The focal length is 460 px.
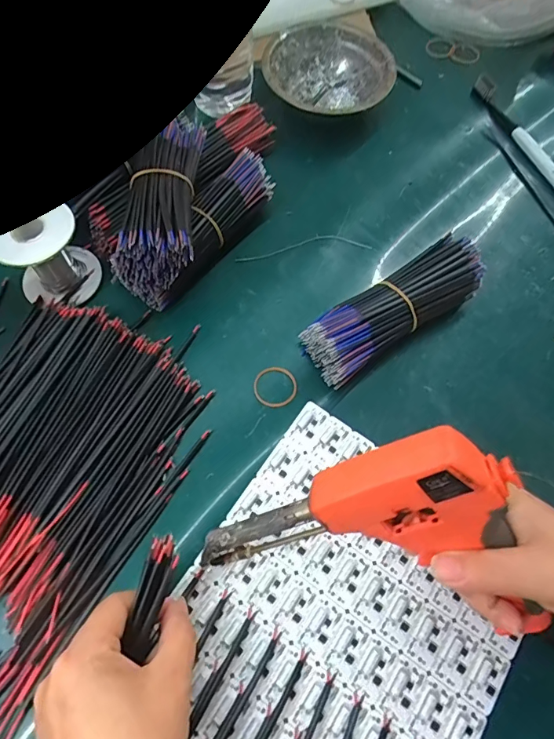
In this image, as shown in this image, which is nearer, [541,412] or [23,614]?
[23,614]

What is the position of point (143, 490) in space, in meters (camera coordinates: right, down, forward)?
(-0.093, 0.085, 0.324)

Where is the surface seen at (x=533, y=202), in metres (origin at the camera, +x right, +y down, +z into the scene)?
(0.237, -0.154, 0.427)

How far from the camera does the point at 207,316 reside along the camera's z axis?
38.1 centimetres

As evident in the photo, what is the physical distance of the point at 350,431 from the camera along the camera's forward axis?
34.2 centimetres

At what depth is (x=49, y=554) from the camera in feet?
0.990

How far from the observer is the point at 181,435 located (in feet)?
1.118

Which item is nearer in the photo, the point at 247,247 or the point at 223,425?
the point at 223,425

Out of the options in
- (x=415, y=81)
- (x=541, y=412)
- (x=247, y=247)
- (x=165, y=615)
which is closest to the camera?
(x=165, y=615)

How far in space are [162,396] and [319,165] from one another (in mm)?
265

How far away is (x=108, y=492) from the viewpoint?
0.320 metres

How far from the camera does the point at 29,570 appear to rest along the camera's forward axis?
0.298 metres

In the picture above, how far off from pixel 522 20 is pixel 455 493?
18.62 inches

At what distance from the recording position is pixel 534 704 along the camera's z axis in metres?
0.283

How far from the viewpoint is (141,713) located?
0.686ft

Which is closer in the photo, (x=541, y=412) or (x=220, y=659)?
(x=220, y=659)

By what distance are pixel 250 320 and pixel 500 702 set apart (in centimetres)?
30.9

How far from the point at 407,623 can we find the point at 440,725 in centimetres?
5.5

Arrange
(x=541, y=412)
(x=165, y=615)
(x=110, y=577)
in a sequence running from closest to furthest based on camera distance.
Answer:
(x=165, y=615), (x=110, y=577), (x=541, y=412)

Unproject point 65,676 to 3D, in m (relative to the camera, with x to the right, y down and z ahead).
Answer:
(-0.098, 0.142, 0.214)

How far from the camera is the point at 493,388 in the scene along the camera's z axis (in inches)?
14.13

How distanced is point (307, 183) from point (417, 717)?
1.367ft

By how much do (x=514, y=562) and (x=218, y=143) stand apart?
388 mm
